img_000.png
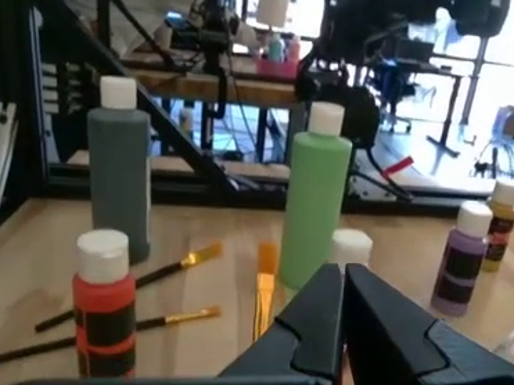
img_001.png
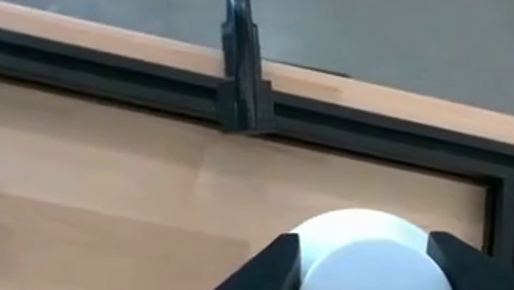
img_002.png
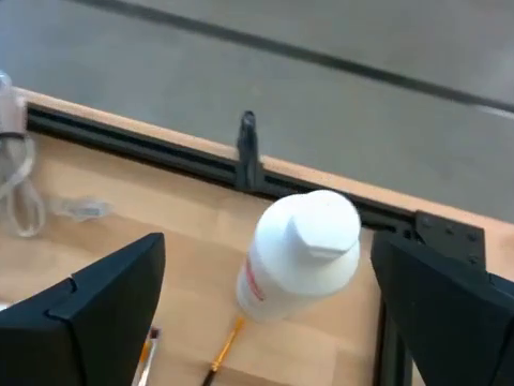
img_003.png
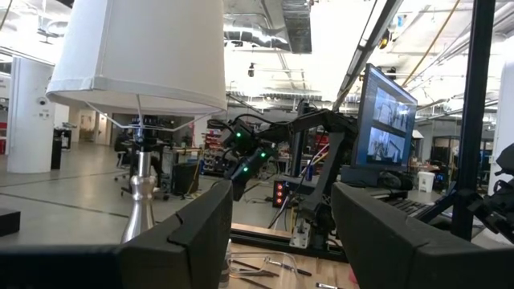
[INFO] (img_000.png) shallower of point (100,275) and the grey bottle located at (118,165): Point (100,275).
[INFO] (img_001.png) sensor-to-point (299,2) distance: 133 cm.
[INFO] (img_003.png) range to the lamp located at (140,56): 34 cm.
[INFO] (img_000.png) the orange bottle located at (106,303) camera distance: 26 cm.
